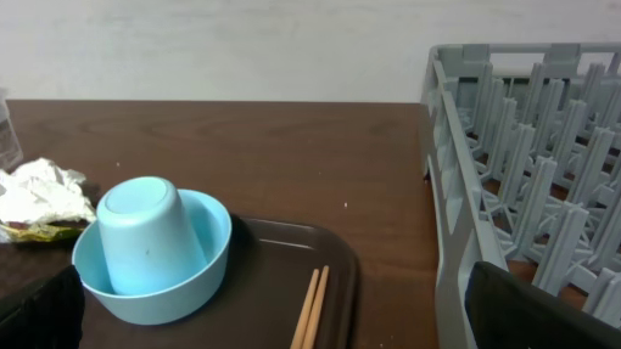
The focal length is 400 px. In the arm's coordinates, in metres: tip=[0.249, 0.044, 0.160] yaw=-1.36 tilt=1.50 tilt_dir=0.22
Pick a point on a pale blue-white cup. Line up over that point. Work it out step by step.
Pale blue-white cup: pixel (154, 253)
Where the gripper would land: below the image
Gap right in the image ~ -0.087 m
Gap up in the image ~ 0.134 m
Image right, in the arm's axes = (cos(yaw), sin(yaw)) = (cos(-1.36), sin(-1.36)) = (0.209, -0.978)
Image up, in the arm's axes = (-sin(yaw), cos(yaw)) = (0.978, 0.209)
Move = gap right * image right + gap up * image up = -0.087 * (0.209, -0.978) + 0.134 * (0.978, 0.209) = (0.113, 0.113) m
New position = tip + move = (0.249, 0.044) + (0.113, 0.113) = (0.362, 0.157) m
Distance to move = sqrt(0.113**2 + 0.113**2) = 0.160 m
Lined up before moving (within 0.02 m)? 0.160 >= 0.02, so no
